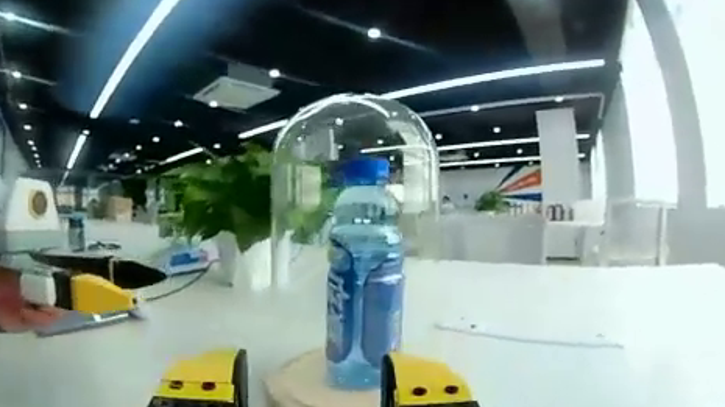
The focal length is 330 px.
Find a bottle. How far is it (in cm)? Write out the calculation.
Pixel: (367, 240)
Endpoints: (329, 272), (403, 274)
Size in the image = sqrt((403 - 329)^2 + (274 - 272)^2) = 74 px
True size: about 6.3 cm
Depth = focal length * true size / size in the image = 330 * 6.3 / 74 = 28.1 cm
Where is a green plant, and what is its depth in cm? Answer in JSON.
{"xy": [220, 194], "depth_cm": 61.3}
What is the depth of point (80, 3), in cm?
219.7
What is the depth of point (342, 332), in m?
0.27
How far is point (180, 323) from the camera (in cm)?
45.6
